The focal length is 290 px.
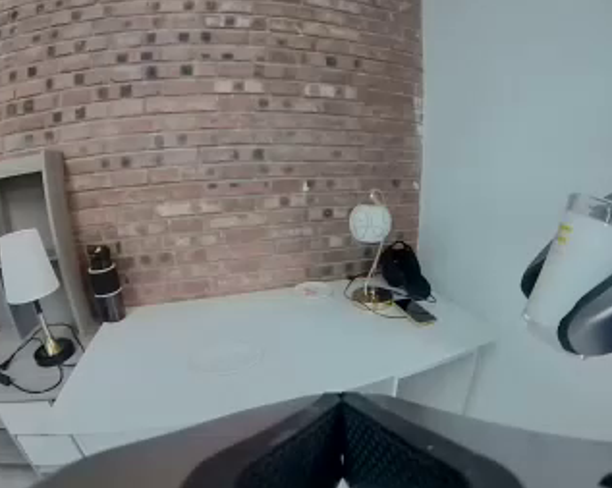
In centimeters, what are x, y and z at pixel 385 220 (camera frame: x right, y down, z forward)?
(23.8, -7.2, 85.9)

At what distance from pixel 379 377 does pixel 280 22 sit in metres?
1.192

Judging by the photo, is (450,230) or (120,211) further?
(450,230)

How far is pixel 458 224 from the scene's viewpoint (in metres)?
1.030

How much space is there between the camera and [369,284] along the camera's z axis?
113.9cm

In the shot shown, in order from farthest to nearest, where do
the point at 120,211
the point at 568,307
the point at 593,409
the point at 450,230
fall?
the point at 450,230, the point at 120,211, the point at 593,409, the point at 568,307

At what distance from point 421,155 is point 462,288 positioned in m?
0.609

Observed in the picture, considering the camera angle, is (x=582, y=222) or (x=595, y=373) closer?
(x=582, y=222)

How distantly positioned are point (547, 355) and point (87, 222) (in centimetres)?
155.3

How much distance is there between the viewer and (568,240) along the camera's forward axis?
0.110 meters

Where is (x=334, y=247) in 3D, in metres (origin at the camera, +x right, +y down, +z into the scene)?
(0.118, 0.015, 1.190)

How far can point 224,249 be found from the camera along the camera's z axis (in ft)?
3.504

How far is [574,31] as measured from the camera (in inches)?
19.21

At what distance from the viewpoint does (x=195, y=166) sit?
38.50 inches

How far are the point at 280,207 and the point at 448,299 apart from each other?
72.3cm

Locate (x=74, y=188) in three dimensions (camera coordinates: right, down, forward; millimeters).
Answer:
(-793, -195, 876)

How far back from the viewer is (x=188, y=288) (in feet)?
3.476

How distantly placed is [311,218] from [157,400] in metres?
0.800

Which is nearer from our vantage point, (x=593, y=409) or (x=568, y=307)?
(x=568, y=307)

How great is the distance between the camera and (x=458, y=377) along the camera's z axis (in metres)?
0.935

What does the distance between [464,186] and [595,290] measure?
3.386 feet

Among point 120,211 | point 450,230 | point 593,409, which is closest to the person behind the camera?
point 593,409

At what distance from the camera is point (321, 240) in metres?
1.165
